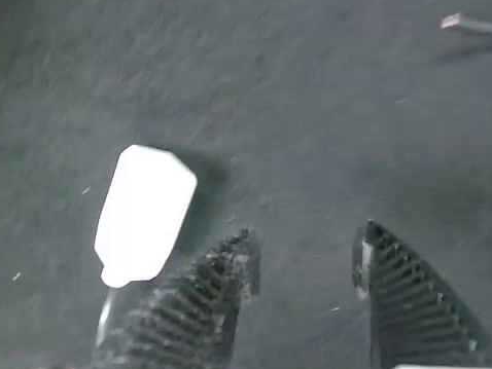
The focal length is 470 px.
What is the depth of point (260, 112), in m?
0.199
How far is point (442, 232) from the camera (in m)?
0.223
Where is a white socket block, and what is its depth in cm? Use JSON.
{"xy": [145, 211], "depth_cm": 20.3}
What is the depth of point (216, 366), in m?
0.091
